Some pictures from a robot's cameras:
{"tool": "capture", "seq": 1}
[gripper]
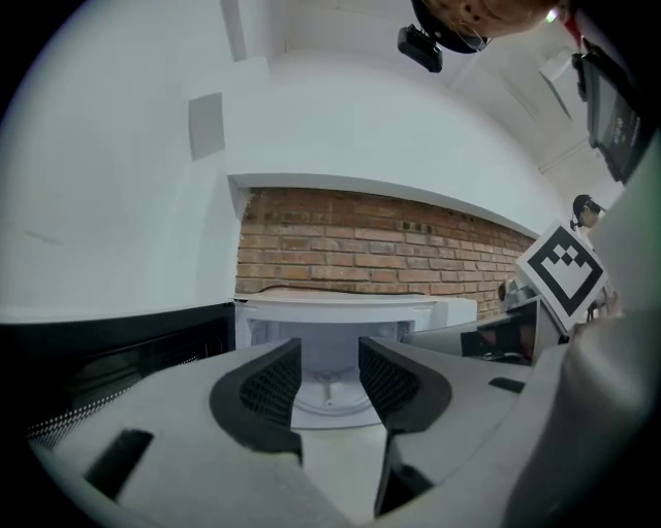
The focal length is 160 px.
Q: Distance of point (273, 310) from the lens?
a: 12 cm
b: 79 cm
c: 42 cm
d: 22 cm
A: d: 22 cm
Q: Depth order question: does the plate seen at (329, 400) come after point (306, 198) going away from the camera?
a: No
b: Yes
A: a: No
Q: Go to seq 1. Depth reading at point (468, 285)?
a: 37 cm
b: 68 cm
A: b: 68 cm
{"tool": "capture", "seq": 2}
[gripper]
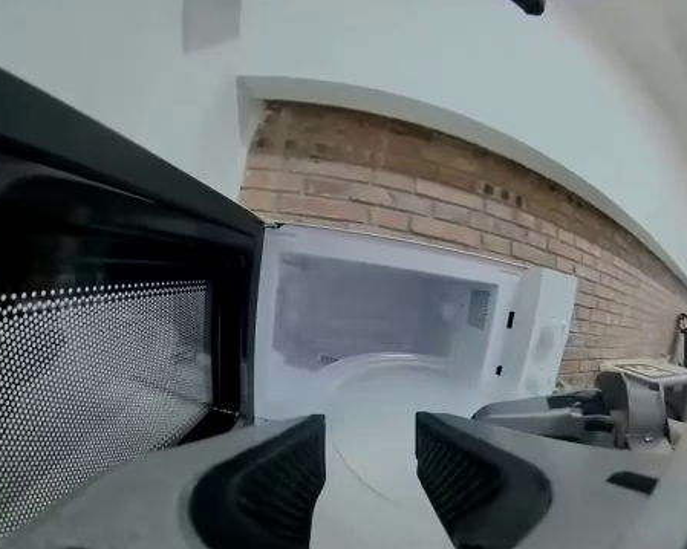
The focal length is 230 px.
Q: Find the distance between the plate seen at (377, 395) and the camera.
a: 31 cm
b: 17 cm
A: a: 31 cm
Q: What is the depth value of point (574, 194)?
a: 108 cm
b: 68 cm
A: b: 68 cm
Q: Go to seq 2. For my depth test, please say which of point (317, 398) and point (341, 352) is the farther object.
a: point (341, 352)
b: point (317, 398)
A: a: point (341, 352)
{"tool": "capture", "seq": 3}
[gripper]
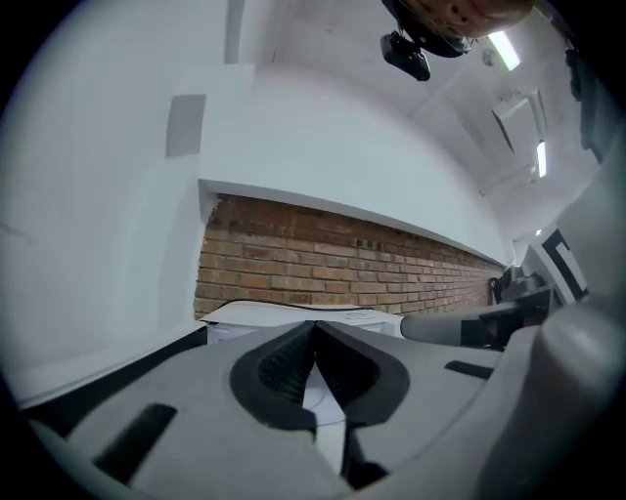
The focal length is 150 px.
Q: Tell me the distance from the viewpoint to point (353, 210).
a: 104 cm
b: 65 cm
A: b: 65 cm
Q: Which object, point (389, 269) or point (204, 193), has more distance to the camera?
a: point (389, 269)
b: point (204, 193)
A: a: point (389, 269)
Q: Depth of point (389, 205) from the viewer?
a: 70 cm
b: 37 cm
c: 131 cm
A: a: 70 cm
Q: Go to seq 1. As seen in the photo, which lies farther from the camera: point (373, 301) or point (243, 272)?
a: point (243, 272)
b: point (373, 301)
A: a: point (243, 272)
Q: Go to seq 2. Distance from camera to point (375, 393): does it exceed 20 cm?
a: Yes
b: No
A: a: Yes
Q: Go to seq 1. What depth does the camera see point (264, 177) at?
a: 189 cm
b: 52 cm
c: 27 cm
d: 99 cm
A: b: 52 cm
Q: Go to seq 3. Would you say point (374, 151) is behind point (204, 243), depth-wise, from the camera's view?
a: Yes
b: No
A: a: Yes
